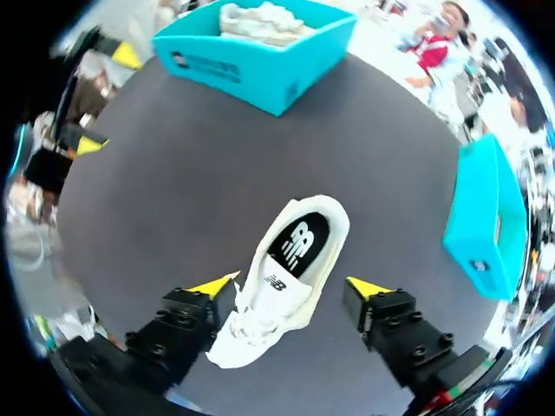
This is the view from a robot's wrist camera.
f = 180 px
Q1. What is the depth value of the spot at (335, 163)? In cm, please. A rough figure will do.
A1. 29 cm.

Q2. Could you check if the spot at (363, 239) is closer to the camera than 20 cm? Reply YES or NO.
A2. NO.

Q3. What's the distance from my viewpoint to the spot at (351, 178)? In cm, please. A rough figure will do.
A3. 29 cm.

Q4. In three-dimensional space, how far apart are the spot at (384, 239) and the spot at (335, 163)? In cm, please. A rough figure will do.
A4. 15 cm.

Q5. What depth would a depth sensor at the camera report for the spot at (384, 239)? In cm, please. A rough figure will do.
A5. 28 cm.

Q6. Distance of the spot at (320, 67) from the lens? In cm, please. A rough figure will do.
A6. 27 cm.

